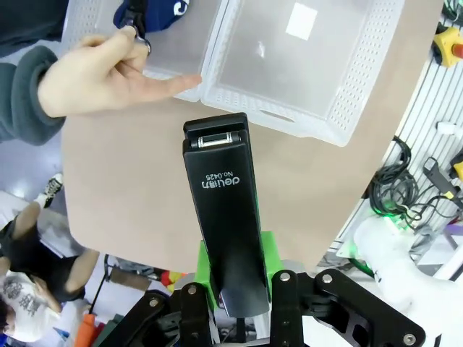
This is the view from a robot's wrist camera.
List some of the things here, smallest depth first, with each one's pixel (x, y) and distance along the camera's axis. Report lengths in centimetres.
1. dark blue cloth: [159, 14], 26.4 cm
2. clear plastic basket: [187, 46], 34.7 cm
3. clear plastic basket: [299, 68], 36.4 cm
4. coiled black cable: [392, 190], 61.2 cm
5. black and white shoe: [54, 185], 141.1 cm

